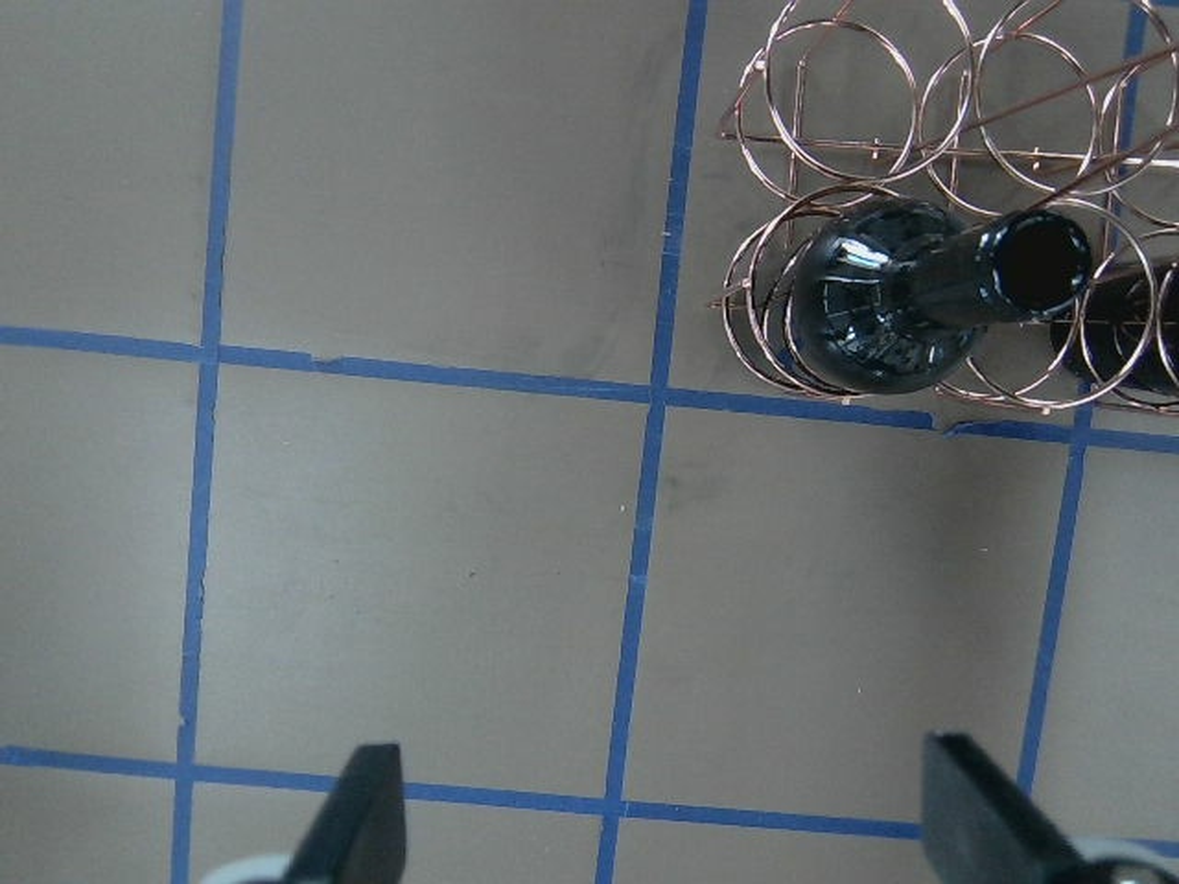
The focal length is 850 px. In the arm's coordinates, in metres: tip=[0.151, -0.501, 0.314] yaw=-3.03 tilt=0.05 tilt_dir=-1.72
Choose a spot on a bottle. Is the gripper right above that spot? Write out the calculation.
Bottle: at (898, 290)
Going straight down, the gripper lands at: (610, 521)
Error right in the picture ≈ 0.089 m
Error up in the picture ≈ 0.102 m
Picture right, in the arm's axes = (cos(yaw), sin(yaw)) = (cos(-3.03), sin(-3.03)) = (-0.994, -0.111)
Picture up, in the arm's axes = (-sin(yaw), cos(yaw)) = (0.111, -0.994)
Move = error right × picture right + error up × picture up = 0.089 × (-0.994, -0.111) + 0.102 × (0.111, -0.994) = (-0.077, -0.111) m
New position = tip + move = (0.151, -0.501) + (-0.077, -0.111) = (0.074, -0.612) m
Length of the move = √((-0.077)² + (-0.111)²) = 0.135 m
Lined up (within 0.02 m)? 0.135 ≥ 0.02, so no
